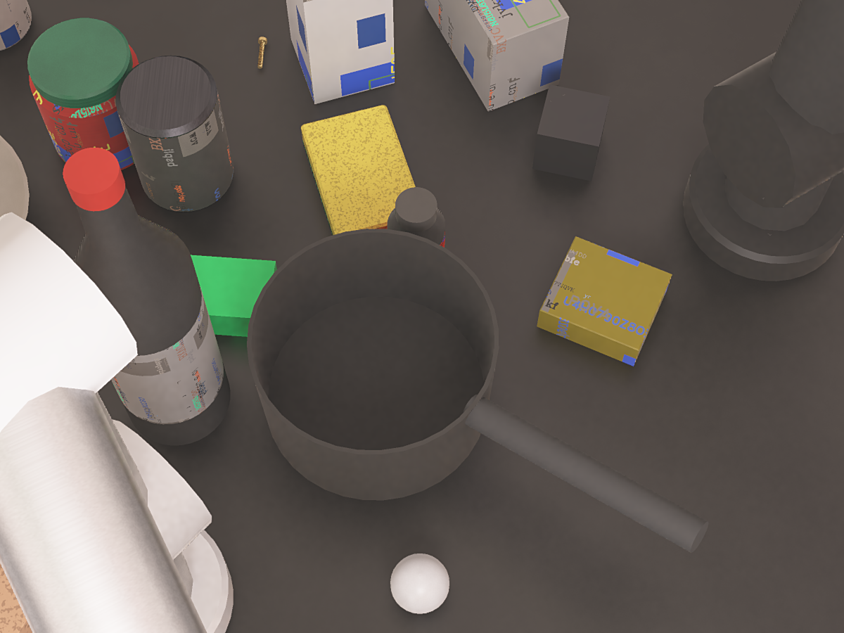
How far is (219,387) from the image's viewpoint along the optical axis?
0.948m

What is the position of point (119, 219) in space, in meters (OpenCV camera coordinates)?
(-0.168, -0.054, 0.749)

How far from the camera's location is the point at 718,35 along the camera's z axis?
3.766 feet

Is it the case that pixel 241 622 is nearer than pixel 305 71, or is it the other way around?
pixel 241 622

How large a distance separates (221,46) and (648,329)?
43.6cm

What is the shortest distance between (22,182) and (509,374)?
399 mm

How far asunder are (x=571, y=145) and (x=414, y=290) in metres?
0.170

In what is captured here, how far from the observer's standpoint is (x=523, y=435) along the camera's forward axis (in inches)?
34.24

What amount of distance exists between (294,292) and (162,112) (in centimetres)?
16.1

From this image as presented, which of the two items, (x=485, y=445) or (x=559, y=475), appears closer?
(x=559, y=475)

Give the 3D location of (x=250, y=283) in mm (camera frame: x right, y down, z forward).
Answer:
(-127, -25, 1000)

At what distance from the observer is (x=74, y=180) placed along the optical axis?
2.368 ft

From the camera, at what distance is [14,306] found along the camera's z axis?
546mm

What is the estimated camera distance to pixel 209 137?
996 millimetres

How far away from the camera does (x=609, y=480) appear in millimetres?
843

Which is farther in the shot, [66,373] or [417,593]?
[417,593]

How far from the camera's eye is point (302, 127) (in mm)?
1075

